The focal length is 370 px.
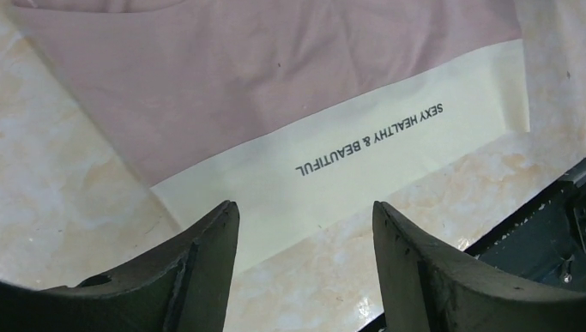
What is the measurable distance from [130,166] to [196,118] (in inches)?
1.74

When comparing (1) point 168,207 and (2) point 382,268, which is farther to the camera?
(1) point 168,207

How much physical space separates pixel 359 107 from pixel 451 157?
0.305 feet

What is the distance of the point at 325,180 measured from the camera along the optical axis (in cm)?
24.9

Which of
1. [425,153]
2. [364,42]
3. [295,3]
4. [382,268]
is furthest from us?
[425,153]

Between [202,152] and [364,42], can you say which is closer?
[202,152]

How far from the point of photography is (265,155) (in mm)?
232

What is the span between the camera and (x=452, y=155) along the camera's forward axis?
290 millimetres

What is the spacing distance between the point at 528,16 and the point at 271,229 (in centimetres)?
28.7

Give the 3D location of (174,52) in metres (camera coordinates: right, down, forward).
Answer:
(-0.066, -0.063, 0.208)

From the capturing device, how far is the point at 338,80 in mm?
247

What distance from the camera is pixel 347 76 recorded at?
24.9 centimetres

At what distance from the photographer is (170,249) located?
0.097 meters

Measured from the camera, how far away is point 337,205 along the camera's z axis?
0.833ft

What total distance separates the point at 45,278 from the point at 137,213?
0.054 metres

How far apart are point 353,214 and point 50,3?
0.698ft

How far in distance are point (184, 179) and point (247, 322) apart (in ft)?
0.327

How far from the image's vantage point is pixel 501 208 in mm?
315

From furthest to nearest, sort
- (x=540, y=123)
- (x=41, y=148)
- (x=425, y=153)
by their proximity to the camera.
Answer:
1. (x=540, y=123)
2. (x=425, y=153)
3. (x=41, y=148)

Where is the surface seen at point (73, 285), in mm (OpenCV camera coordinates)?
(-116, 63, 198)

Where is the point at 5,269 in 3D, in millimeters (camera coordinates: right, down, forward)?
(-142, 51, 186)

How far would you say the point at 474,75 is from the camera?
0.292 metres

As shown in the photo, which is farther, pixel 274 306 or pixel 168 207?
pixel 274 306
